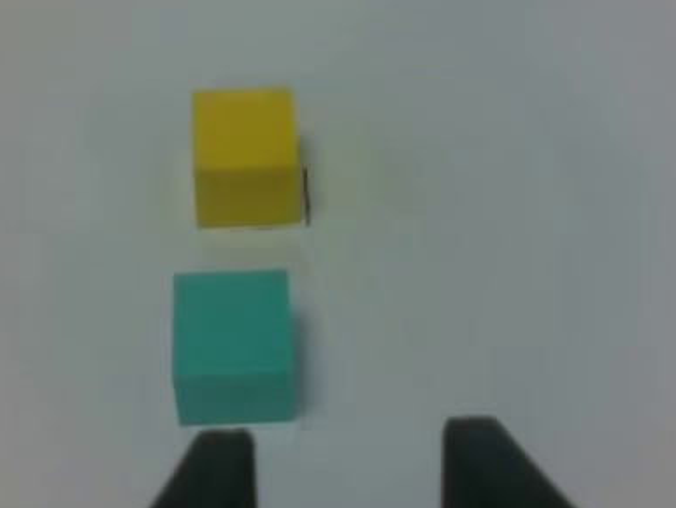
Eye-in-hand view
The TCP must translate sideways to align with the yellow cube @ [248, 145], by 0.015 meters left.
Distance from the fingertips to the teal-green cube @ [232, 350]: 0.238 meters.
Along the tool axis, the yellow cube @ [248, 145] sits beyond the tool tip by 0.287 meters.
